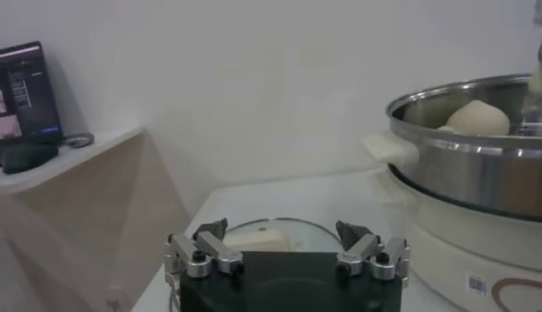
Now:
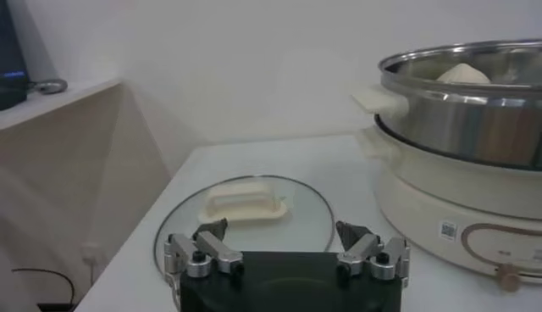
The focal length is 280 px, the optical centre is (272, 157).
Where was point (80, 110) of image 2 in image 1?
[106, 158]
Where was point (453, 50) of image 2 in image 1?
[464, 86]
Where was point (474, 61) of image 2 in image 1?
[489, 97]
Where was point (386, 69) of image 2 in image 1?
[394, 114]
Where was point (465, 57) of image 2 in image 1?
[478, 93]
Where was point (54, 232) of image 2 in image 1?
[80, 275]
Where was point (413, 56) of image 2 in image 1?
[422, 95]
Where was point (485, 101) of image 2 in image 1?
[500, 151]
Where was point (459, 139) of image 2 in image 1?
[476, 189]
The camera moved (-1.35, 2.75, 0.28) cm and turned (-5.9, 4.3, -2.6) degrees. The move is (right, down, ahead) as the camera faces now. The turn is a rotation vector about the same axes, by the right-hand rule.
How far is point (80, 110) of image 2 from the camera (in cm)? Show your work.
Same point in image 1: (106, 158)
Lens distortion: small
Corrected for the turn = (106, 158) rotated by (5.9, -4.3, 2.6) degrees = (76, 120)
Parallax in y = 120 − 110 = 10 px
Pixels from centre = 120 − 157 = -37 px
Depth = (focal length × move down − pixels from centre × move ahead) ÷ parallax = (280 × 2.75 − (-37) × 0.28) ÷ 10 = (770 − (-10.36)) ÷ 10 = 780.36 ÷ 10 = 78.0 cm
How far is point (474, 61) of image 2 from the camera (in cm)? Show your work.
Same point in image 1: (489, 97)
Lens distortion: small
Corrected for the turn = (489, 97) rotated by (5.9, -4.3, 2.6) degrees = (465, 79)
Parallax in y = 79 − 61 = 18 px
Pixels from centre = 79 − 157 = -78 px
Depth = (focal length × move down − pixels from centre × move ahead) ÷ parallax = (280 × 2.75 − (-78) × 0.28) ÷ 18 = (770 − (-21.84)) ÷ 18 = 791.84 ÷ 18 = 44.0 cm
